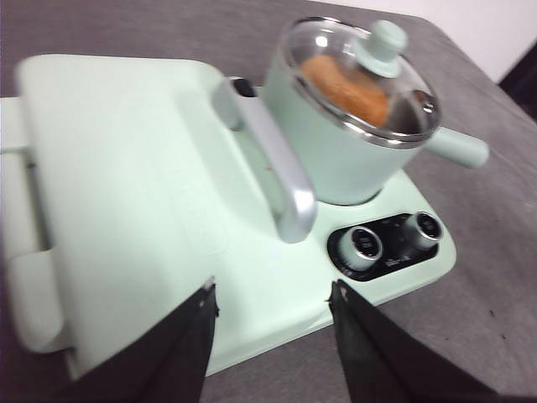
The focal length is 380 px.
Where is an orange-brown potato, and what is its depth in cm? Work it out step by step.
Location: (346, 86)
Edge pixels: (301, 64), (389, 111)
Apparent span = √((389 - 301)² + (111 - 64)²) = 100 px
Actual span ≈ 8.9 cm
Depth = focal length × actual span / apparent span = 380 × 8.9 / 100 = 33.8 cm
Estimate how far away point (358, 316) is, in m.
0.093
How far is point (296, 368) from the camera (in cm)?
30.8
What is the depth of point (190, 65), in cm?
35.2
